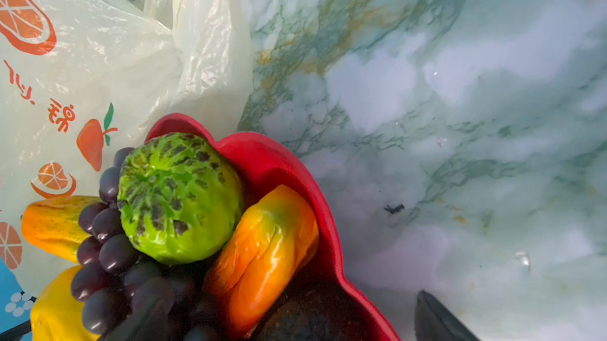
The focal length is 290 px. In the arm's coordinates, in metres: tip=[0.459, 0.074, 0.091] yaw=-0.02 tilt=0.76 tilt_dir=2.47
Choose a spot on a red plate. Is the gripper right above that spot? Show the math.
Red plate: pixel (267, 164)
Where the gripper would land: (370, 241)
Error right in the image ≈ -0.038 m
Error up in the image ≈ 0.040 m
Image right, in the arm's axes = (cos(yaw), sin(yaw)) = (cos(-0.02), sin(-0.02)) = (1.000, -0.020)
Image up, in the arm's axes = (-sin(yaw), cos(yaw)) = (0.020, 1.000)
Move = error right × image right + error up × image up = -0.038 × (1.000, -0.020) + 0.040 × (0.020, 1.000) = (-0.037, 0.041) m
New position = tip + move = (0.459, 0.074) + (-0.037, 0.041) = (0.422, 0.115) m
Length of the move = √((-0.037)² + 0.041²) = 0.055 m
Lined up (within 0.02 m)? 0.055 ≥ 0.02, so no
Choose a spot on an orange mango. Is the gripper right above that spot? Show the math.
Orange mango: pixel (270, 246)
Where the gripper would land: (370, 241)
Error right in the image ≈ -0.030 m
Error up in the image ≈ 0.004 m
Image right, in the arm's axes = (cos(yaw), sin(yaw)) = (cos(-0.02), sin(-0.02)) = (1.000, -0.020)
Image up, in the arm's axes = (-sin(yaw), cos(yaw)) = (0.020, 1.000)
Move = error right × image right + error up × image up = -0.030 × (1.000, -0.020) + 0.004 × (0.020, 1.000) = (-0.030, 0.005) m
New position = tip + move = (0.459, 0.074) + (-0.030, 0.005) = (0.429, 0.079) m
Length of the move = √((-0.030)² + 0.005²) = 0.030 m
Lined up (within 0.02 m)? 0.030 ≥ 0.02, so no
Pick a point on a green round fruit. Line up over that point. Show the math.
Green round fruit: pixel (181, 188)
Where the gripper would land: (370, 241)
Error right in the image ≈ -0.070 m
Error up in the image ≈ 0.030 m
Image right, in the arm's axes = (cos(yaw), sin(yaw)) = (cos(-0.02), sin(-0.02)) = (1.000, -0.020)
Image up, in the arm's axes = (-sin(yaw), cos(yaw)) = (0.020, 1.000)
Move = error right × image right + error up × image up = -0.070 × (1.000, -0.020) + 0.030 × (0.020, 1.000) = (-0.069, 0.031) m
New position = tip + move = (0.459, 0.074) + (-0.069, 0.031) = (0.390, 0.105) m
Length of the move = √((-0.069)² + 0.031²) = 0.076 m
Lined up before moving (within 0.02 m)? 0.076 ≥ 0.02, so no
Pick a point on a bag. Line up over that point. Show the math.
Bag: pixel (58, 70)
Where the gripper would land: (370, 241)
Error right in the image ≈ -0.234 m
Error up in the image ≈ 0.104 m
Image right, in the arm's axes = (cos(yaw), sin(yaw)) = (cos(-0.02), sin(-0.02)) = (1.000, -0.020)
Image up, in the arm's axes = (-sin(yaw), cos(yaw)) = (0.020, 1.000)
Move = error right × image right + error up × image up = -0.234 × (1.000, -0.020) + 0.104 × (0.020, 1.000) = (-0.232, 0.109) m
New position = tip + move = (0.459, 0.074) + (-0.232, 0.109) = (0.227, 0.183) m
Length of the move = √((-0.232)² + 0.109²) = 0.256 m
Lined up before moving (within 0.02 m)? 0.256 ≥ 0.02, so no
